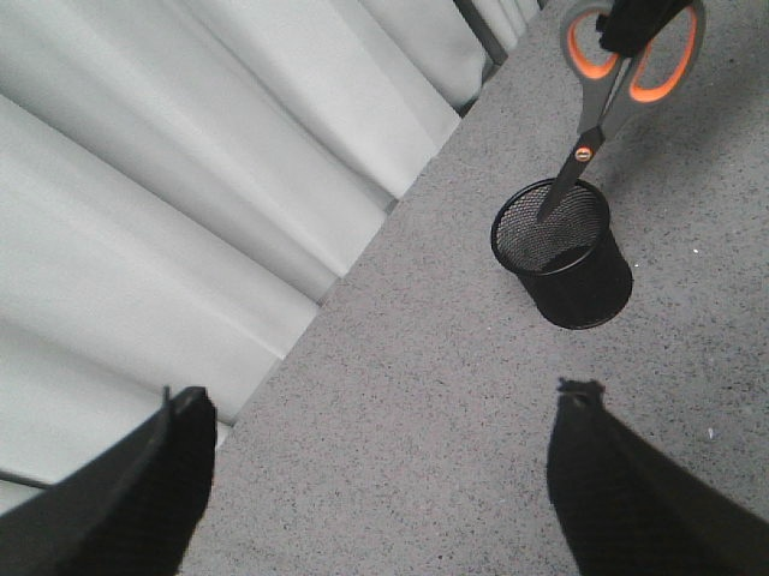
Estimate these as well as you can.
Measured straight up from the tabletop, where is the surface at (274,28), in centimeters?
23.9 cm
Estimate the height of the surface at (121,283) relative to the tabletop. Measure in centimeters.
19.5 cm
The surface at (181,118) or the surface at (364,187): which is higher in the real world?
The surface at (181,118)
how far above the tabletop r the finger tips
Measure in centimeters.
35.3 cm
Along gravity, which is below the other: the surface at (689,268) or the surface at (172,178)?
The surface at (689,268)
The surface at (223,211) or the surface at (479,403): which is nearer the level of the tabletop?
The surface at (479,403)
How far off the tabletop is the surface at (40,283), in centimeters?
24.0 cm
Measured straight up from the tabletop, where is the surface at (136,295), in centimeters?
17.6 cm
